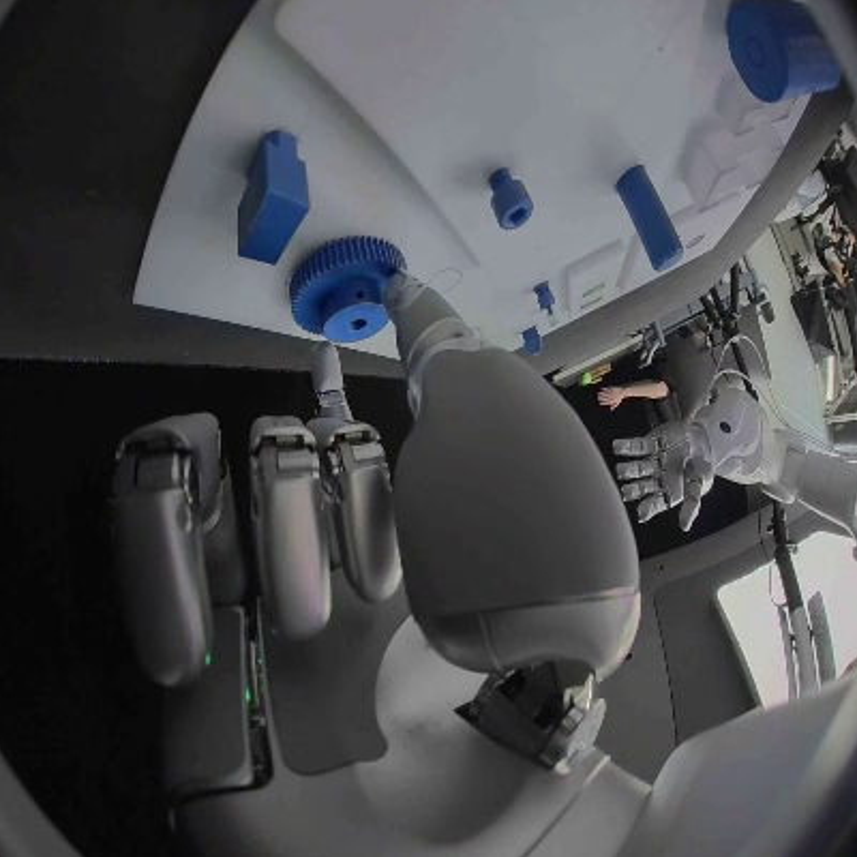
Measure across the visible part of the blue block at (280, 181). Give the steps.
Actual span: about 3.1 cm
Opposite edges: (260, 262), (292, 135)
Span in pixels = sqrt((292 - 260)^2 + (262 - 135)^2) = 131 px
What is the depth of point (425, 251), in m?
0.14
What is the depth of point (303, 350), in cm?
19.8
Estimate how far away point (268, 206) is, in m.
0.06
